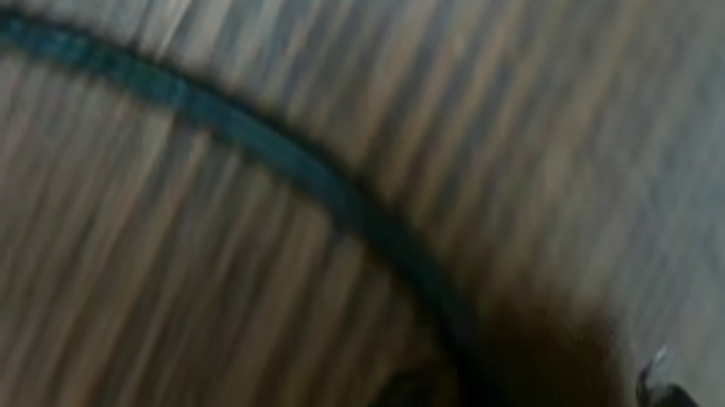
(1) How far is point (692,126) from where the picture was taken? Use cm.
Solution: 9.4 cm.
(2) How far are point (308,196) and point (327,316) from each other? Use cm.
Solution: 1.3 cm.
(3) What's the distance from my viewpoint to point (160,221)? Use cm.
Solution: 10.4 cm.
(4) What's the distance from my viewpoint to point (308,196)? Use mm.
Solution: 101 mm.
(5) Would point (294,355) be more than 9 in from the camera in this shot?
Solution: No.
